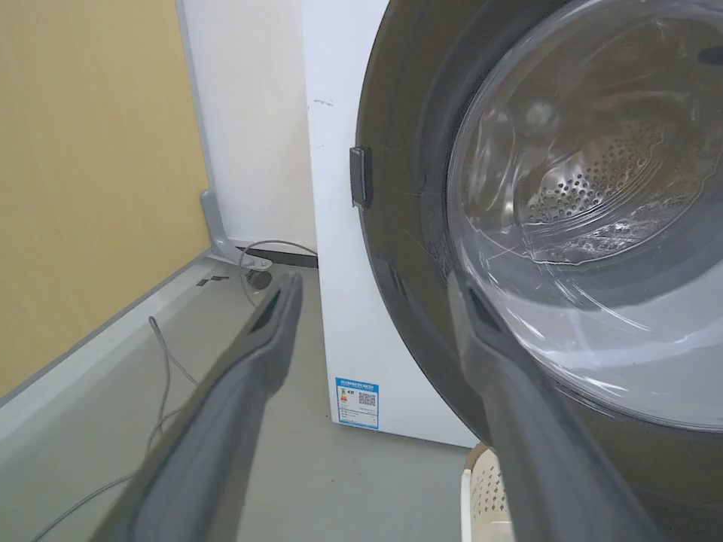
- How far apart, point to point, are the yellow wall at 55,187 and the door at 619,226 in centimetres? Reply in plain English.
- Looks like 92.1 cm.
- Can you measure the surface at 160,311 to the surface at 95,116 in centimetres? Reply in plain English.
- Around 50.0 cm, point to point.
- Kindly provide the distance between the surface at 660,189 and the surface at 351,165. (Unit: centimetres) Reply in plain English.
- Straight line: 33.1 cm.
